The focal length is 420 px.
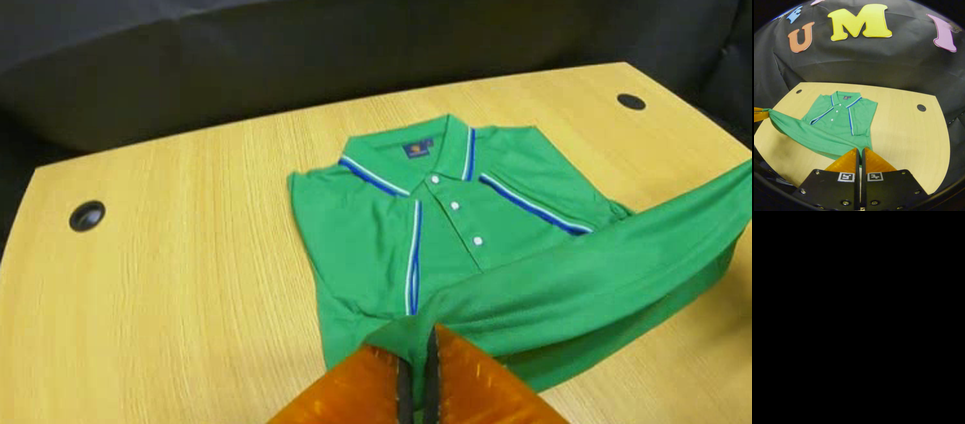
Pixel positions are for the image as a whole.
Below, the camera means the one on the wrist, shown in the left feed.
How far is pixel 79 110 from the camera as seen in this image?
0.459m

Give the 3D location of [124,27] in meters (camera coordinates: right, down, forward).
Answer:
(-0.326, -0.245, 0.402)

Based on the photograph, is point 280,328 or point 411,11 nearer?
point 280,328

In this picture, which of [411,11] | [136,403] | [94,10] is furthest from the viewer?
[411,11]

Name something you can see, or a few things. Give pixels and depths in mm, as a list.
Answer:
- wooden table (171, 302): 331 mm
- collar (420, 147): 498 mm

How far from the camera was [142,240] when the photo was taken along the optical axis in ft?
1.290

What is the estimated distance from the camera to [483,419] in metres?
0.091

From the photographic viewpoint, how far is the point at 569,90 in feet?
1.959

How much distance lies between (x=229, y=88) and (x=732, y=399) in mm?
699

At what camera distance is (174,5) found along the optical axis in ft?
1.332

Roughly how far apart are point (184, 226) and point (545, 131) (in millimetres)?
466

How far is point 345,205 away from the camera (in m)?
0.411

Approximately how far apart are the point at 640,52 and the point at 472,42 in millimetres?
408

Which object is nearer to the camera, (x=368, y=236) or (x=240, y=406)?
(x=240, y=406)

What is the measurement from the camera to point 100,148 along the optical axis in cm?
51.7

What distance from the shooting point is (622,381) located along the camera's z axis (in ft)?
0.849

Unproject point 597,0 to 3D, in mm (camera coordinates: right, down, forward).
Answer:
(376, -408, 551)

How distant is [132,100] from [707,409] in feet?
2.446
